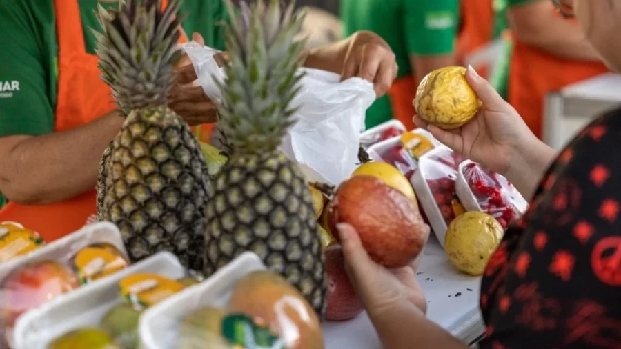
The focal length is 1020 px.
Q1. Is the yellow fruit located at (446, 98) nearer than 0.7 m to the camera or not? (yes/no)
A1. No

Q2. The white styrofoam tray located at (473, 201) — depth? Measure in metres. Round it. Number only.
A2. 1.3

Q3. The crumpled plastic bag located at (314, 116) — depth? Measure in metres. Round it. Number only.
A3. 1.4

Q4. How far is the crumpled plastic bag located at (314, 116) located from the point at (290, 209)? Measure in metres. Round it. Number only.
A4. 0.3

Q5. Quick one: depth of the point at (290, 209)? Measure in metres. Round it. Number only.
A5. 1.0

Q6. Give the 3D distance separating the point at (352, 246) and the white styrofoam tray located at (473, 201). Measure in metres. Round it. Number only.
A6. 0.3

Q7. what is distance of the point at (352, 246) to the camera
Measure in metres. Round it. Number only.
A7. 1.1

